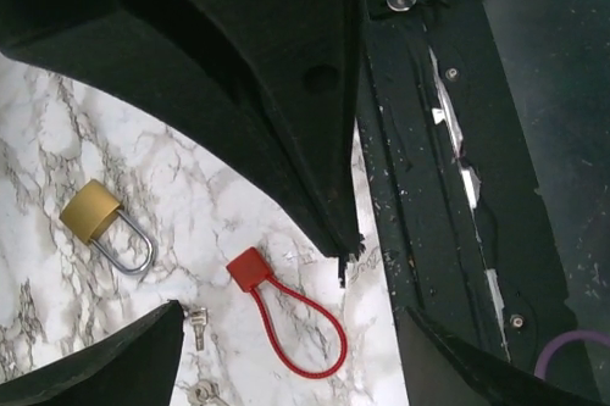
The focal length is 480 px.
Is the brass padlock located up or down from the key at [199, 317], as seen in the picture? up
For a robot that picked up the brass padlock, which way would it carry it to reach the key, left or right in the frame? right
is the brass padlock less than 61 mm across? Yes.
